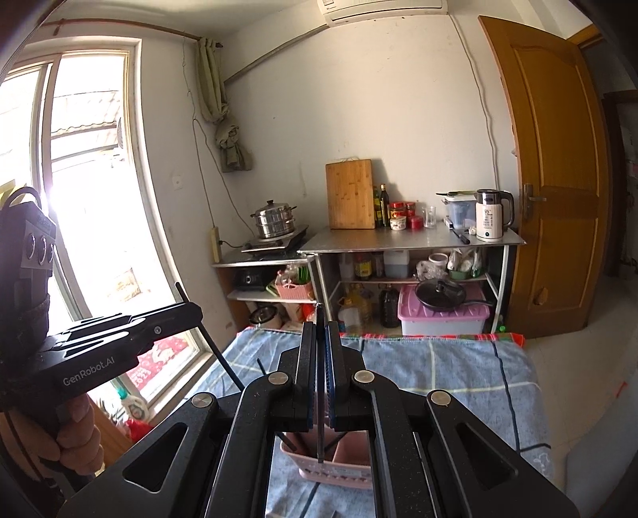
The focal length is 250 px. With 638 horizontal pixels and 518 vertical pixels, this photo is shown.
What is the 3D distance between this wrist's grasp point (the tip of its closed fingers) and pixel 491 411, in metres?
0.422

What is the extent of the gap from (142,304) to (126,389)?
7.959 ft

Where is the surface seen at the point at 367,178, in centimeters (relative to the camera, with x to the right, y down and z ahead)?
(30.9, -54.5, 141.4)

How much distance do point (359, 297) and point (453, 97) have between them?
1.473 m

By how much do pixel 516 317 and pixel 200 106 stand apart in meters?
2.478

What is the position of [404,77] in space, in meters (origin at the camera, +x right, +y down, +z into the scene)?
(0.536, -1.177, 1.105)

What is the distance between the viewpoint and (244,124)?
1.558 metres

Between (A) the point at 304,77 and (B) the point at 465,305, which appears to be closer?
(B) the point at 465,305

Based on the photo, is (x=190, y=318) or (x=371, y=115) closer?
(x=190, y=318)

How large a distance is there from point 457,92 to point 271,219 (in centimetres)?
143.6

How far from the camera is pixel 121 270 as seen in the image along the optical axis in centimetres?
303.4

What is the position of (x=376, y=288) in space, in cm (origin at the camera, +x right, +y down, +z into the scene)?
(40.8, 14.4, 165.8)

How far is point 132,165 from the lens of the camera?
1.026 m

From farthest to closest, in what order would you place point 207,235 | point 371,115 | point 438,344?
point 207,235 → point 371,115 → point 438,344

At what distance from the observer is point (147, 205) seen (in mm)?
1144

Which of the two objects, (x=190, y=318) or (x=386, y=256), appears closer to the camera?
(x=190, y=318)

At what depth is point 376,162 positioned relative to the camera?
55.55 inches

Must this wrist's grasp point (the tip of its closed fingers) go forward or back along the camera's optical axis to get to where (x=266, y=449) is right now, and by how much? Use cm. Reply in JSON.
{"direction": "back", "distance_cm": 8.0}

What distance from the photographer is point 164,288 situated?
1377 millimetres

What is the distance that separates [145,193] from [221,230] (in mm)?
606

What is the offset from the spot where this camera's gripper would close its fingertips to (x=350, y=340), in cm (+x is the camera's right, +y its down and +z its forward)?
(8.2, 14.6, 47.0)

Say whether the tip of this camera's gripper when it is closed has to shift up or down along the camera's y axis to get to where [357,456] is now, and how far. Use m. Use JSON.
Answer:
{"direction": "down", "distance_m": 0.234}

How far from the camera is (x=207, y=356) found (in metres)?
1.512

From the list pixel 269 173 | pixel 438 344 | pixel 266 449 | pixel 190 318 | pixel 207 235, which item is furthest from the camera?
pixel 269 173

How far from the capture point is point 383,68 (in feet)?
3.676

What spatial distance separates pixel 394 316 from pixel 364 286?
0.981ft

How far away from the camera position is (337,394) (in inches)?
2.77
